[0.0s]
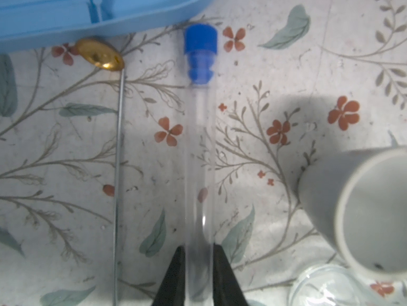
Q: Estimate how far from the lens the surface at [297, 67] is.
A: 94 millimeters
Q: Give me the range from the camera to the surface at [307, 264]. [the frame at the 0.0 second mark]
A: 101 millimeters
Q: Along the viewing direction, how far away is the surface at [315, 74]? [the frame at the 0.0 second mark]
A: 95 millimeters
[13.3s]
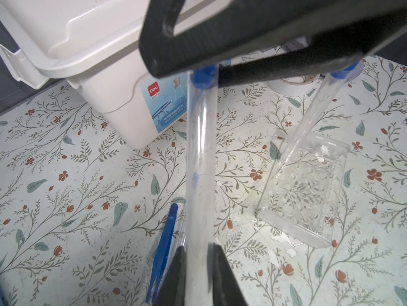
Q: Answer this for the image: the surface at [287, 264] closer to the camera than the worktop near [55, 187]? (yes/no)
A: yes
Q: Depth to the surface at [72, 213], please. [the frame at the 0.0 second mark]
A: 92 millimeters
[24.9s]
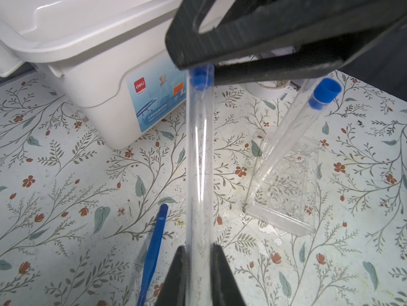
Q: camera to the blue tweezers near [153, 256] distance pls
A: 198 millimeters
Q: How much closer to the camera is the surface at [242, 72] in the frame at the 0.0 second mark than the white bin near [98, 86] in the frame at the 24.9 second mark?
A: 87 millimeters
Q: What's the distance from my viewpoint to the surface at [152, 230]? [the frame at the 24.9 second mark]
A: 229 millimeters
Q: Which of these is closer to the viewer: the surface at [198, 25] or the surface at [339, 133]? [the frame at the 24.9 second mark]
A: the surface at [198, 25]
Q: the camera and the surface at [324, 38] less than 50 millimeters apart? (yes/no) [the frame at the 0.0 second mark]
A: no
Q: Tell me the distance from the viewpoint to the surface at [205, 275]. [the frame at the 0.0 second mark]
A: 94 millimeters
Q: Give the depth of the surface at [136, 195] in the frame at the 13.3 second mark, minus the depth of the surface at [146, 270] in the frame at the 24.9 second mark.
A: 75 millimeters
